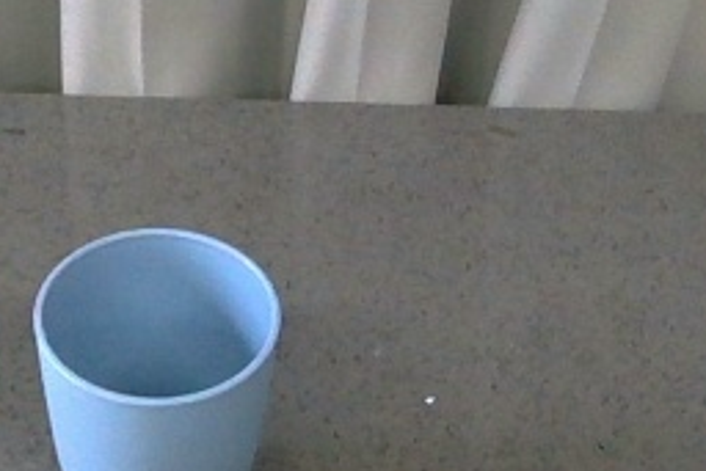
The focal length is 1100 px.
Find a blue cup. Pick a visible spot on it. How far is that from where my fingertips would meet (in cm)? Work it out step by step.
Where the fingertips would meet: at (311, 330), depth ≈ 10.2 cm
Blue cup: at (153, 318), depth ≈ 39.7 cm
Ahead = object depth − fingertip depth = 39.7 − 10.2 = 29.5 cm
Right of the fingertips ≈ -3.1 cm
Down from the fingertips ≈ 5.8 cm
Total distance = √(ahead² + right² + down²) = √(29.5² + (-3.1)² + 5.8²) = 30.2 cm
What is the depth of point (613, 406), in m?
0.452
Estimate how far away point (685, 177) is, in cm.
59.4
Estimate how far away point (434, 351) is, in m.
0.478
